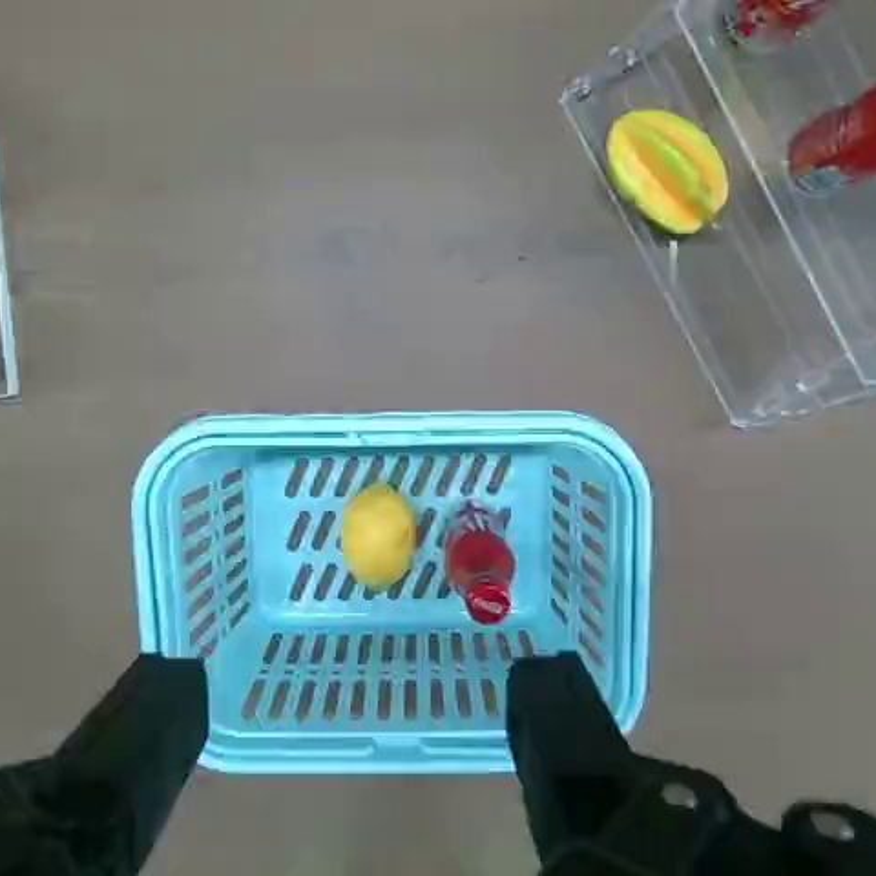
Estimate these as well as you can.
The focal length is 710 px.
1. At what distance from the camera does the small yellow fruit near (378, 533) appear?
56.3 centimeters.
2. Can u tell how long the blue basket near (385, 427) is
32.4 centimeters end to end.
3. I'm about to grab the blue basket near (385, 427). How wide is it?
23.1 centimeters or so.
4. How much is the distance from the small yellow fruit near (378, 533) to the red drink bottle near (479, 561)?
My estimate is 11.5 centimeters.
